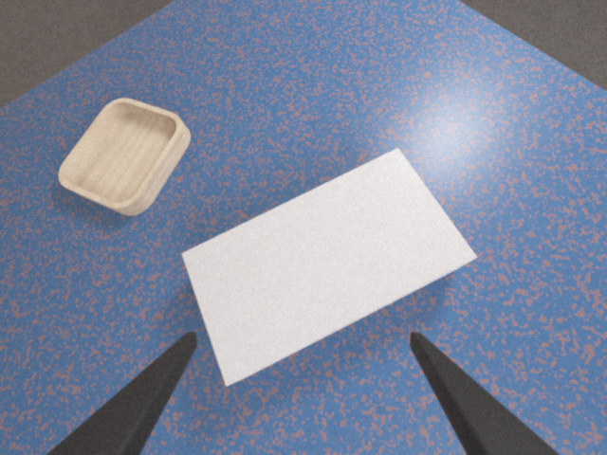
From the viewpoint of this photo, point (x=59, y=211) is 33.9 cm away.
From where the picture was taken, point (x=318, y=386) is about 25.1 cm away.
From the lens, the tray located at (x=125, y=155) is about 35.0 cm away.
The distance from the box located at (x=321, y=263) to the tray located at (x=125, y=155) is 27.0 cm.
